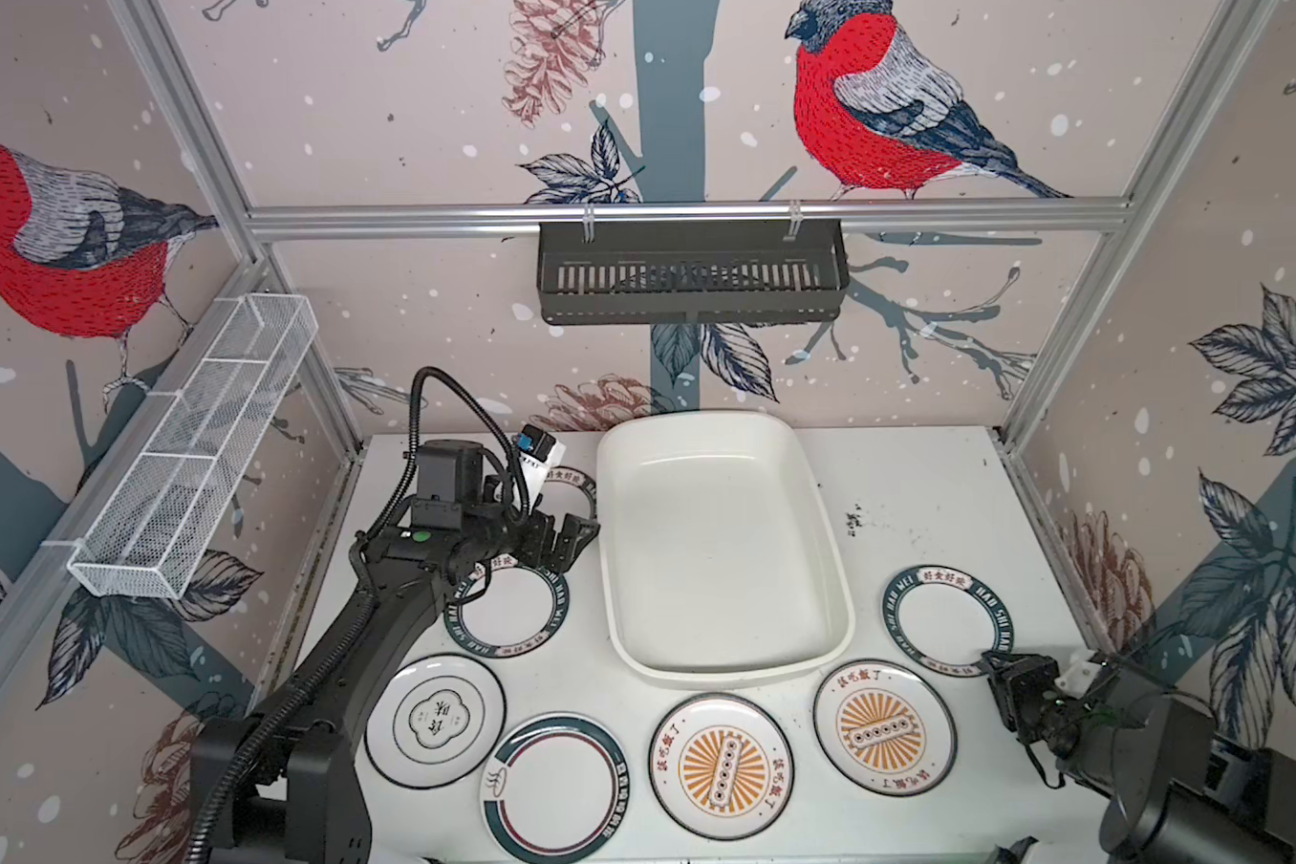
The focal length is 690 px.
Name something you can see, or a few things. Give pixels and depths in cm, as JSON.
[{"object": "green ring plate", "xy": [946, 620], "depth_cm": 99.3}, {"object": "white plate black cloud emblem", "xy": [434, 721], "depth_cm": 90.5}, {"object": "white plastic bin", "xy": [722, 560], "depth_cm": 105.9}, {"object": "black wire shelf basket", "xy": [592, 272], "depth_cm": 95.6}, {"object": "horizontal aluminium frame bar", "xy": [1064, 214], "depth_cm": 94.9}]
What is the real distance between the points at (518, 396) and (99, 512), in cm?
65.4
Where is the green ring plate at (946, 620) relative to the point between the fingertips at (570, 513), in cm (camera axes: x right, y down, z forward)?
52.3, 15.6, 13.8
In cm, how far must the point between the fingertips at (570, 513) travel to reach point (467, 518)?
17.5
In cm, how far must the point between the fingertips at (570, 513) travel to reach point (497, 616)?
24.2
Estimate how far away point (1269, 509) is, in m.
0.73
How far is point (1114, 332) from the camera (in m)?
1.00
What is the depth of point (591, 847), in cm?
79.6
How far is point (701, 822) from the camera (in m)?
0.82
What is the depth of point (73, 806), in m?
0.67
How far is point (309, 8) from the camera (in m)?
0.78
